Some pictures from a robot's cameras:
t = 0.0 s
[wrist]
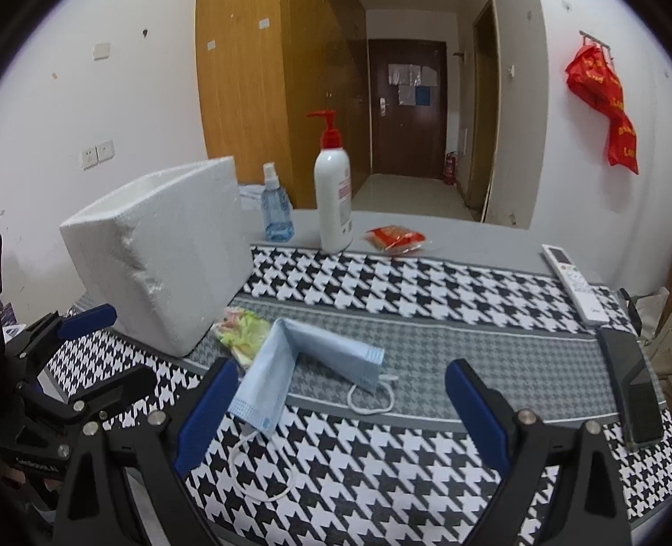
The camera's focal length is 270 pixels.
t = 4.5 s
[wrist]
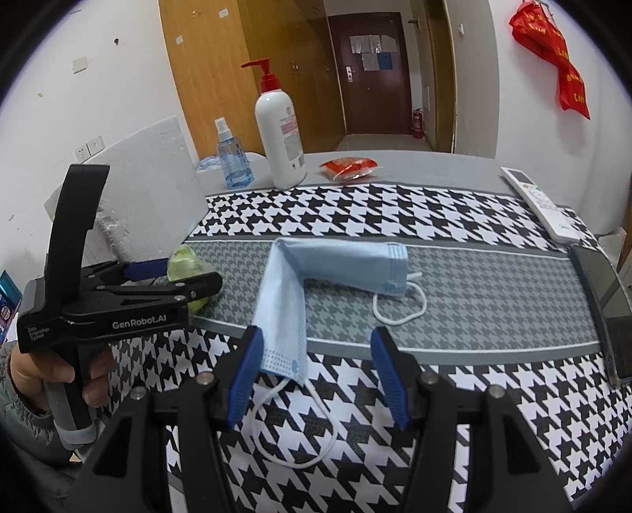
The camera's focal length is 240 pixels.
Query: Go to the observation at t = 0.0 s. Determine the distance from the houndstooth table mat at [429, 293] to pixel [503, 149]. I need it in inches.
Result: Around 67.8 inches
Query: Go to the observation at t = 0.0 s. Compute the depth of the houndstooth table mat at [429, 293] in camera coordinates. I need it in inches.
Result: Around 11.9 inches
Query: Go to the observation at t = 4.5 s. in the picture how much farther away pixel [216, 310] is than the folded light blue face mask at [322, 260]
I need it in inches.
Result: Around 1.2 inches
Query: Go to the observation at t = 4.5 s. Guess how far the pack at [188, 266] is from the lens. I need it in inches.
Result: Around 7.0 inches
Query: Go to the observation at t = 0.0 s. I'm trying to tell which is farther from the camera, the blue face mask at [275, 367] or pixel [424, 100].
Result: Pixel [424, 100]
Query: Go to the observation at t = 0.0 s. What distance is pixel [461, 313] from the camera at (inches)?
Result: Around 10.7 inches
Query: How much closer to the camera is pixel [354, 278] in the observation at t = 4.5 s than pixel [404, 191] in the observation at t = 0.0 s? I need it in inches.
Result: 111.2 inches
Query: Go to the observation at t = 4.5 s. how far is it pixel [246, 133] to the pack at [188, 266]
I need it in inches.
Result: Around 55.8 inches
